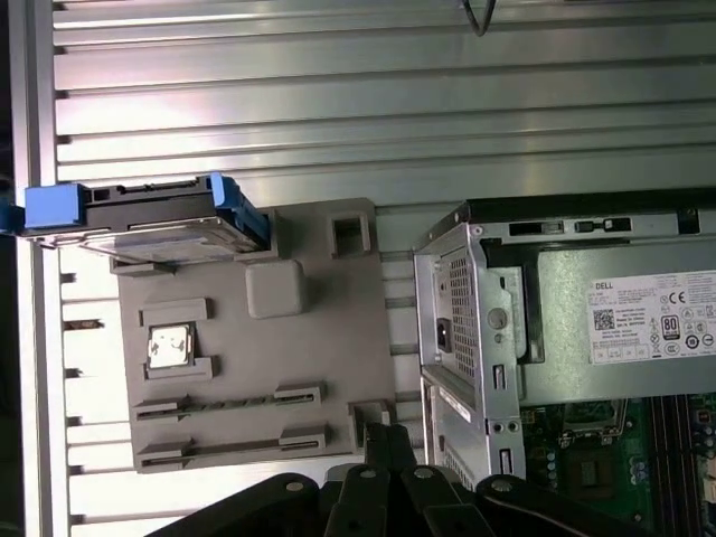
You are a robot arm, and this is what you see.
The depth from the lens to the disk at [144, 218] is 9 inches.
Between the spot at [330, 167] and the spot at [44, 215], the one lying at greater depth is the spot at [330, 167].
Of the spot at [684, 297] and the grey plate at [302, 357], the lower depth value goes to the spot at [684, 297].
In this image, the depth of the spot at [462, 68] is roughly 15 inches.
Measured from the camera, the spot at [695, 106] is 15 inches away.
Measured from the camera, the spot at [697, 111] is 15 inches away.
